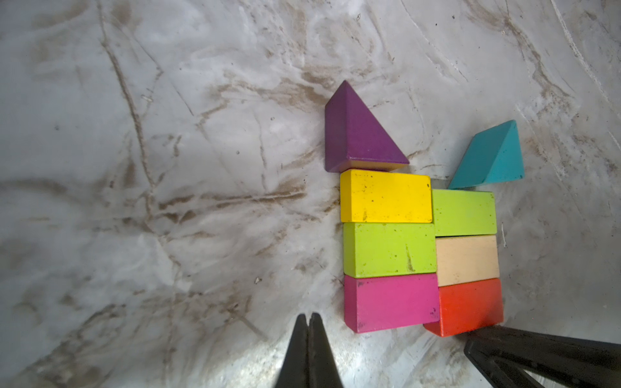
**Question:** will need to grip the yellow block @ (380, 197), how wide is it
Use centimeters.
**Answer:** 2.9 cm

